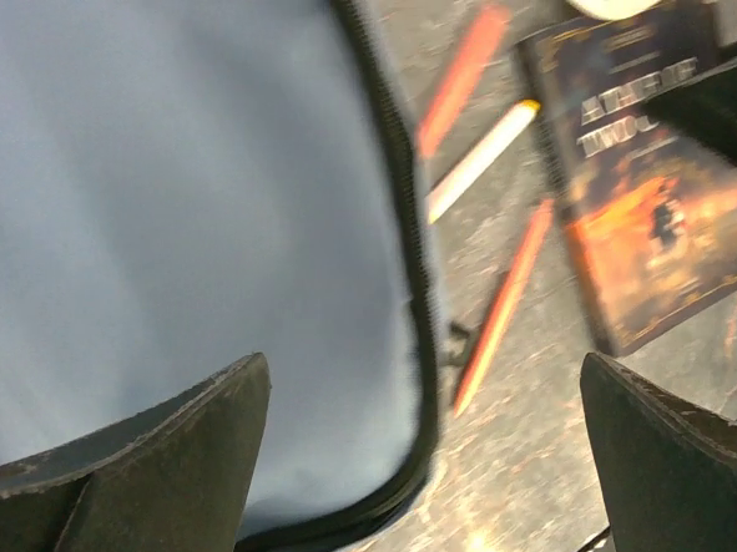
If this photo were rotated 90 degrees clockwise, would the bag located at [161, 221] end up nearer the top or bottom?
top
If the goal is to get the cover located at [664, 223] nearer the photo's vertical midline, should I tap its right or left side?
right
